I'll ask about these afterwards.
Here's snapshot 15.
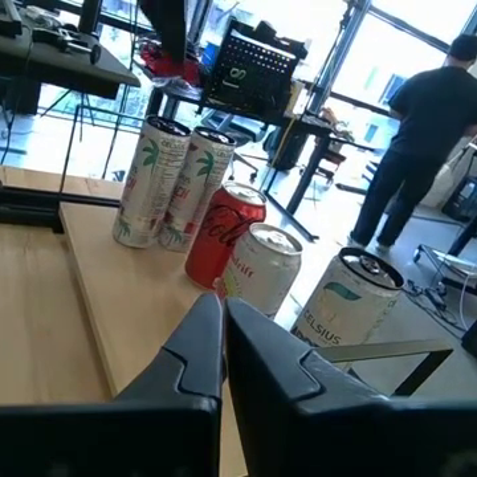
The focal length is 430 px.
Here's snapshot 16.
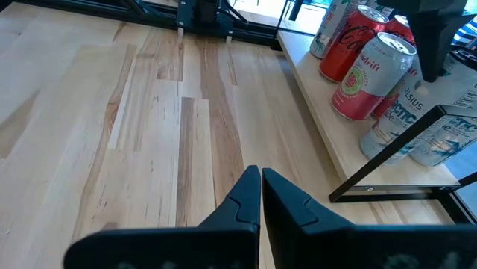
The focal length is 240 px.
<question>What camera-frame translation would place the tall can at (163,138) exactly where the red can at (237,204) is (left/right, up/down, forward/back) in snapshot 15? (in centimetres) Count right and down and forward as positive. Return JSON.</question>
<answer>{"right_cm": 8.0, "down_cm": 7.3, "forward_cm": -0.9}</answer>
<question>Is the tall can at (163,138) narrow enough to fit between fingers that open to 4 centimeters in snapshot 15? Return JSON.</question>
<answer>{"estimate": false}</answer>
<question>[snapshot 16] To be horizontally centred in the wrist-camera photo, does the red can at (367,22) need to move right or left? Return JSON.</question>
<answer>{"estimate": "left"}</answer>
